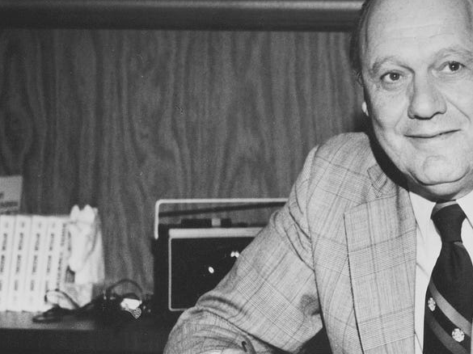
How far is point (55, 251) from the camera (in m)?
2.848
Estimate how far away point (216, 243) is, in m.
2.721
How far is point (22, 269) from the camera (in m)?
2.824
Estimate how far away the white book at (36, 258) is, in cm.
283.0
